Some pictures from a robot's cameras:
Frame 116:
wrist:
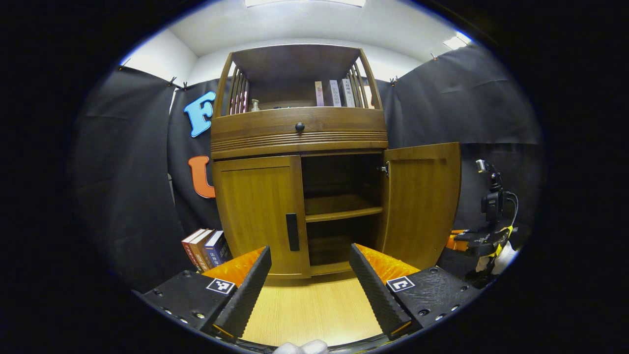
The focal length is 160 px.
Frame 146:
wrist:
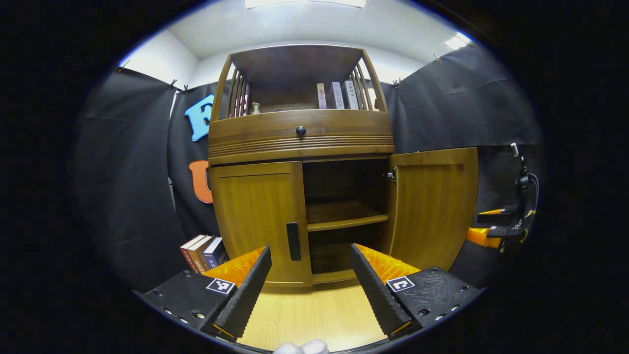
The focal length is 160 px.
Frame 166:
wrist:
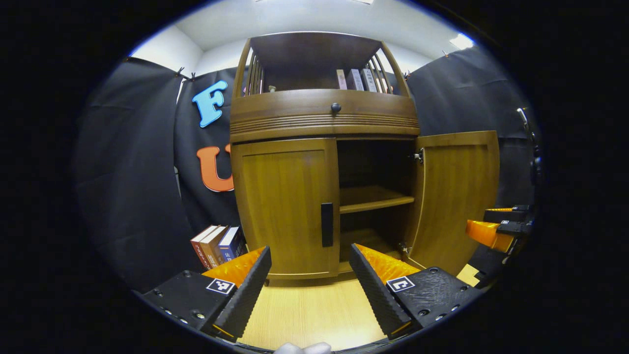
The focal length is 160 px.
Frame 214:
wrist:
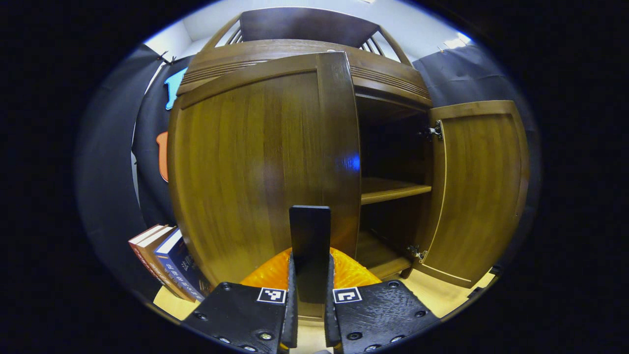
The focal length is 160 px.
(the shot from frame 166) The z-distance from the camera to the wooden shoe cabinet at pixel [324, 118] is 37.4 centimeters.
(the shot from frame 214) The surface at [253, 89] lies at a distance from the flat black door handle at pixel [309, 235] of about 17.1 centimeters.
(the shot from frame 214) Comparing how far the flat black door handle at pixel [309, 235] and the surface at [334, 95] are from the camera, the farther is the surface at [334, 95].
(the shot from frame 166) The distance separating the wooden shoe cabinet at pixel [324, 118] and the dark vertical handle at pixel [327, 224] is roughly 31.5 centimeters.
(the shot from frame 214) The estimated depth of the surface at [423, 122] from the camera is 30.4 centimeters.
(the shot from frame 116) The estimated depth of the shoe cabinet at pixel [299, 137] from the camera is 43.0 centimeters.
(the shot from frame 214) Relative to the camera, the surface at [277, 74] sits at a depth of 13.0 centimeters.
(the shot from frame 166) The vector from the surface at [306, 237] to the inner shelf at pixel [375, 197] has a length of 25.8 centimeters.
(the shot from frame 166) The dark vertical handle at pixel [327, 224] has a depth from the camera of 40.1 centimeters.
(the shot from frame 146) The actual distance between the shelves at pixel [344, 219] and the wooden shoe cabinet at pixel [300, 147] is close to 27.9 centimeters.
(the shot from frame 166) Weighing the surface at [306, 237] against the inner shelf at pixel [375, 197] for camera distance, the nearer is the surface at [306, 237].
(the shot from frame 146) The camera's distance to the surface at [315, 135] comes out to 41.3 centimeters.
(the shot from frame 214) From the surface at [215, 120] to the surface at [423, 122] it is 43.6 centimeters.
